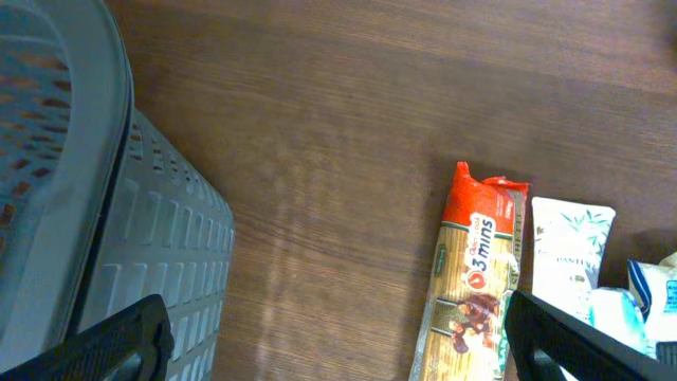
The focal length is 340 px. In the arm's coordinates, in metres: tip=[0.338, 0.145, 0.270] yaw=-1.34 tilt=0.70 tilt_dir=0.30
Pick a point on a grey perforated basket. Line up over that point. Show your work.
Grey perforated basket: at (63, 212)
Going straight down, the gripper lands at: (352, 285)
Error right in the image ≈ -0.070 m
Error up in the image ≈ 0.026 m
Image right, in the arm's axes = (cos(yaw), sin(yaw)) = (cos(-1.34), sin(-1.34)) = (0.229, -0.973)
Image up, in the arm's axes = (-sin(yaw), cos(yaw)) = (0.973, 0.229)
Move = error right * image right + error up * image up = -0.070 * (0.229, -0.973) + 0.026 * (0.973, 0.229) = (0.009, 0.074) m
New position = tip + move = (0.338, 0.145) + (0.009, 0.074) = (0.347, 0.219) m
Distance to move = sqrt(0.009^2 + 0.074^2) = 0.075 m
Lined up before moving (within 0.02 m)? 0.075 >= 0.02, so no
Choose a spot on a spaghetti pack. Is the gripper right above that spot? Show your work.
Spaghetti pack: at (472, 286)
Going straight down, the gripper lands at: (352, 285)
Error right in the image ≈ 0.113 m
Error up in the image ≈ 0.002 m
Image right, in the arm's axes = (cos(yaw), sin(yaw)) = (cos(-1.34), sin(-1.34)) = (0.229, -0.973)
Image up, in the arm's axes = (-sin(yaw), cos(yaw)) = (0.973, 0.229)
Move = error right * image right + error up * image up = 0.113 * (0.229, -0.973) + 0.002 * (0.973, 0.229) = (0.028, -0.109) m
New position = tip + move = (0.338, 0.145) + (0.028, -0.109) = (0.366, 0.036) m
Distance to move = sqrt(0.028^2 + (-0.109)^2) = 0.113 m
Lined up (within 0.02 m)? 0.113 >= 0.02, so no
